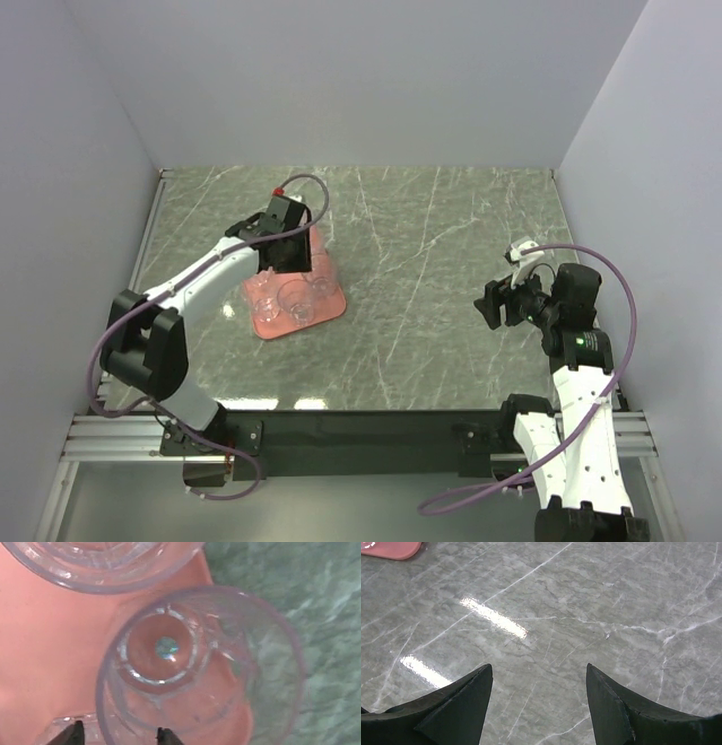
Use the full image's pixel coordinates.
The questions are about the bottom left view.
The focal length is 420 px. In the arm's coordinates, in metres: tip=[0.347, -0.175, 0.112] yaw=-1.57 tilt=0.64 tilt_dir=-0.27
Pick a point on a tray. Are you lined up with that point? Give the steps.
Tray: at (0, 641)
Spot straight below the gripper: (95, 671)
Gap right in the picture ≈ -0.052 m
Gap up in the picture ≈ 0.018 m
Picture right, in the arm's axes = (cos(yaw), sin(yaw)) = (cos(-1.57), sin(-1.57)) = (0.001, -1.000)
Picture up, in the arm's axes = (-sin(yaw), cos(yaw)) = (1.000, 0.001)
Move = gap right × picture right + gap up × picture up = -0.052 × (0.001, -1.000) + 0.018 × (1.000, 0.001) = (0.018, 0.052) m
Target = tip + move = (0.347, -0.175) + (0.018, 0.052) = (0.365, -0.123) m
Distance to move = √(0.018² + 0.052²) = 0.055 m
Lined up (within 0.02 m)? 0.055 ≥ 0.02, so no
